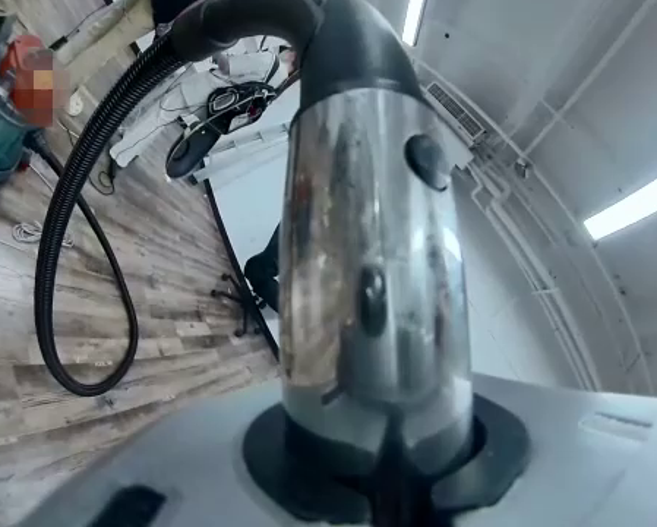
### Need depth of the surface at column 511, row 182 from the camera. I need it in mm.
1852 millimeters

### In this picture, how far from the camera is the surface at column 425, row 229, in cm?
6.0 centimeters

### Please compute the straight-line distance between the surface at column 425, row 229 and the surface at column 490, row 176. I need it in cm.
273.7 centimeters

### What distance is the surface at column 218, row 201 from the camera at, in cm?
293.0 centimeters

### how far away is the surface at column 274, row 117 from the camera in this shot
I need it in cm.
299.3 centimeters

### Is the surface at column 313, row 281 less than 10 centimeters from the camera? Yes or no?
yes

